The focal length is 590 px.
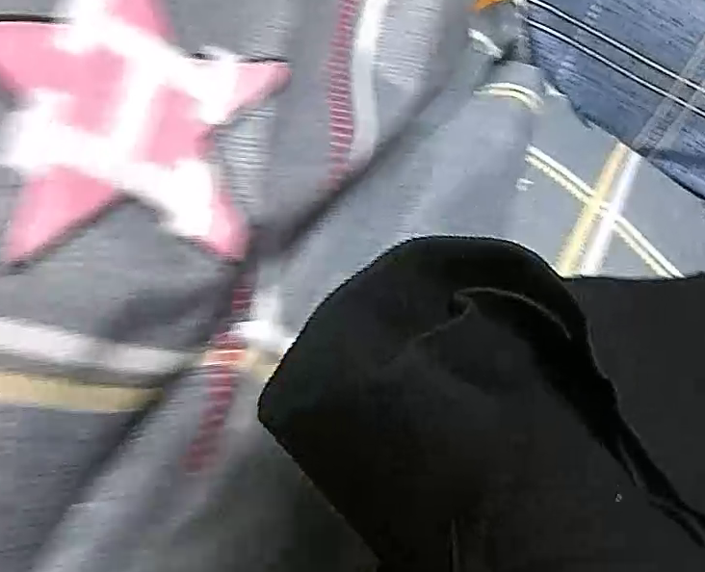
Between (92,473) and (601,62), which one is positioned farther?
(601,62)

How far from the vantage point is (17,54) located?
121 millimetres

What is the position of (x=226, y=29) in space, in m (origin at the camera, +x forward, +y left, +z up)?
(0.168, 0.040, 0.080)

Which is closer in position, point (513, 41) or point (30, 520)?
point (30, 520)

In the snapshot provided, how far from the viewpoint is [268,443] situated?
0.159 meters

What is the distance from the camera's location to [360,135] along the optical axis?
8.03 inches

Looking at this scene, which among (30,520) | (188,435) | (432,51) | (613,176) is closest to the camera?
(30,520)

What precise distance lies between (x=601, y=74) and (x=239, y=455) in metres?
0.334

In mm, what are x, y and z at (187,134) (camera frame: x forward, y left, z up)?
(154, 45, 42)

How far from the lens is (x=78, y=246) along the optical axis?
129 mm

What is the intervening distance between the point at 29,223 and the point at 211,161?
0.054 metres

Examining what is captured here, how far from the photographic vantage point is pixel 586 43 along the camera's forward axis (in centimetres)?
34.3

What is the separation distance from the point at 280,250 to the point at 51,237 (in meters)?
0.078

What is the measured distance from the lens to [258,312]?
17.7cm

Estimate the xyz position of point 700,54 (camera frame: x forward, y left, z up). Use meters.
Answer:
(0.307, -0.209, 0.157)

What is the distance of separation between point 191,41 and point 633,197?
0.854 ft

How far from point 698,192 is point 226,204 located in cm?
34.5

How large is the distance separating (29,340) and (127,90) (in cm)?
6.8

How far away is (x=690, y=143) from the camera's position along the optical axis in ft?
1.135

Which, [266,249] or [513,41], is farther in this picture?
[513,41]

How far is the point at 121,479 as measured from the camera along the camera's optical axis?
13.6cm

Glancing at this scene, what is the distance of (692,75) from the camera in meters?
0.317

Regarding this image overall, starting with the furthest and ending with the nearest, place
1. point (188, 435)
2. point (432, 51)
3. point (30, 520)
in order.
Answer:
point (432, 51) > point (188, 435) > point (30, 520)
